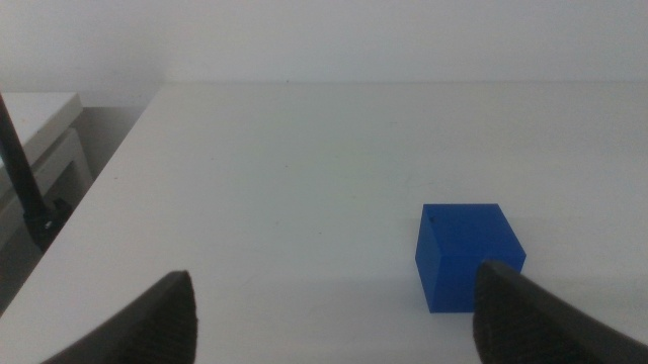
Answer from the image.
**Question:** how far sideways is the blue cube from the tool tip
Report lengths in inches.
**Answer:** Probably 3.1 inches right.

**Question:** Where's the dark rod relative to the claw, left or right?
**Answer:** Looks like left.

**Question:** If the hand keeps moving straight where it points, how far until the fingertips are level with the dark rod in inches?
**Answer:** Roughly 11.9 inches ahead of the tips.

